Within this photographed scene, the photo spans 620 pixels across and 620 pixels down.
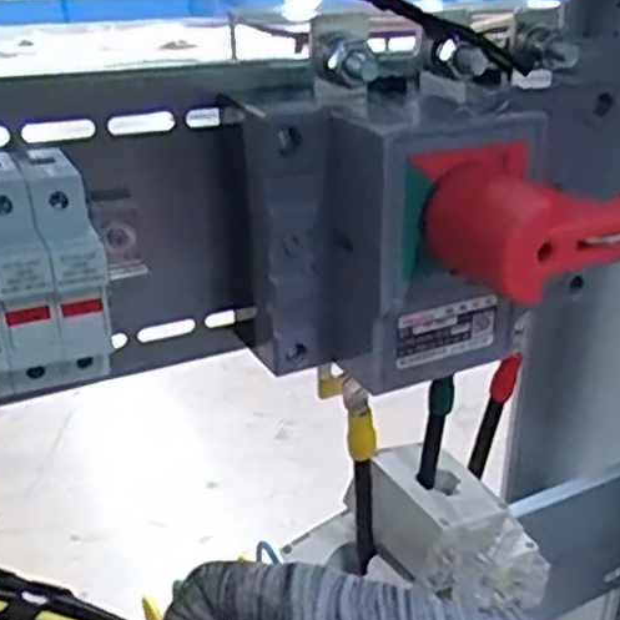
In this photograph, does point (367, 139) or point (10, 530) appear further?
point (10, 530)

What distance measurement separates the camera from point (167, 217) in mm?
359

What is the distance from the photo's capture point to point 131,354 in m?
0.373

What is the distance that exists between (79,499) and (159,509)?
0.205 meters

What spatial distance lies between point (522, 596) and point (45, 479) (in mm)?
1894

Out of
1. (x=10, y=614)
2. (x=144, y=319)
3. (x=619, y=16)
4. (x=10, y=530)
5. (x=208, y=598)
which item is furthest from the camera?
(x=10, y=530)

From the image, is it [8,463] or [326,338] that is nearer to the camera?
[326,338]

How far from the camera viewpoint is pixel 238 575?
293 mm

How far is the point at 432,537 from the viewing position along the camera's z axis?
40.6 centimetres

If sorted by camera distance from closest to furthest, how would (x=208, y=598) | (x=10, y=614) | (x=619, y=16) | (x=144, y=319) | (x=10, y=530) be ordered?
(x=10, y=614) < (x=208, y=598) < (x=144, y=319) < (x=619, y=16) < (x=10, y=530)

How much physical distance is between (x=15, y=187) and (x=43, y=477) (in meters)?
2.024

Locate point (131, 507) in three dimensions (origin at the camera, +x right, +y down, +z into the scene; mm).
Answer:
(-469, 522, 2166)

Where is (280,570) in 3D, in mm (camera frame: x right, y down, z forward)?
(-11, 94, 289)

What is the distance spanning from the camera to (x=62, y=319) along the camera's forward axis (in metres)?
0.292

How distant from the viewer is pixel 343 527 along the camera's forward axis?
1.493 ft

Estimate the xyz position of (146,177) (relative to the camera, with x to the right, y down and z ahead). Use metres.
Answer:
(-0.066, -0.053, 0.350)

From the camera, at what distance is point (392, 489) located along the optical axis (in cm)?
42.6

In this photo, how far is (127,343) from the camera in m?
0.370

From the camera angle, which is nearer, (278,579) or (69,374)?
(278,579)

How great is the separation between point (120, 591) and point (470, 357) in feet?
6.374

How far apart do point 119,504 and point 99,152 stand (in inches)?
77.11

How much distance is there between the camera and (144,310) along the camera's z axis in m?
0.369

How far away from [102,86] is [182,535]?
77.10 inches
